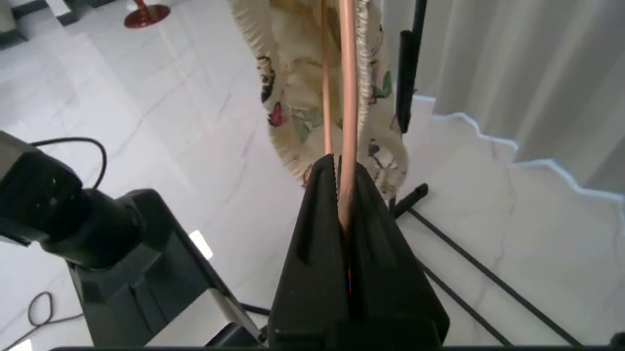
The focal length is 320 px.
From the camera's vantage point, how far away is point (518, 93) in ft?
3.865

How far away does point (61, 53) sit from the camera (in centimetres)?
249.1

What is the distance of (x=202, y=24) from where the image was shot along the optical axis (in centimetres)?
244.0

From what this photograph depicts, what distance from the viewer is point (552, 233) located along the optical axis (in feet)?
3.571

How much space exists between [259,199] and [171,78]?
1214 mm

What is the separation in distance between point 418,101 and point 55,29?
127.56 inches

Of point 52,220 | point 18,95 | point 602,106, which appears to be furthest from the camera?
point 18,95

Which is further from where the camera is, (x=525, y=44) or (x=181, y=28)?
(x=181, y=28)

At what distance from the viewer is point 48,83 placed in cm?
222.1

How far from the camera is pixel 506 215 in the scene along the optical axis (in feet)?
3.788

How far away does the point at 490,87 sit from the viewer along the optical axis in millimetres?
1250

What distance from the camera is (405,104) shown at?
799mm

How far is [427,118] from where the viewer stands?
1.510 metres

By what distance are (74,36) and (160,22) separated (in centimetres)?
78.4

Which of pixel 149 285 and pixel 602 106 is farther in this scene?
pixel 602 106

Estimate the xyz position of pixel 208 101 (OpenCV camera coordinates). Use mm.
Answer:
(-587, -432, 1819)

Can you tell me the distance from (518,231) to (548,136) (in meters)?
0.380

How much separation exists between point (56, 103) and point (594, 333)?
2.904m

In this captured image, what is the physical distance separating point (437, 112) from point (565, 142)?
0.523 m

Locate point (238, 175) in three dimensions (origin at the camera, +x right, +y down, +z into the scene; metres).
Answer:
(-0.325, -0.001, 1.442)

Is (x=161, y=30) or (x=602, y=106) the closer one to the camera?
(x=602, y=106)

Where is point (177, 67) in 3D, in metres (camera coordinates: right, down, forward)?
(-0.888, -0.729, 2.094)

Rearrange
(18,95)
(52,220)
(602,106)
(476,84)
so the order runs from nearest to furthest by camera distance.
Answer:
(52,220) < (602,106) < (476,84) < (18,95)
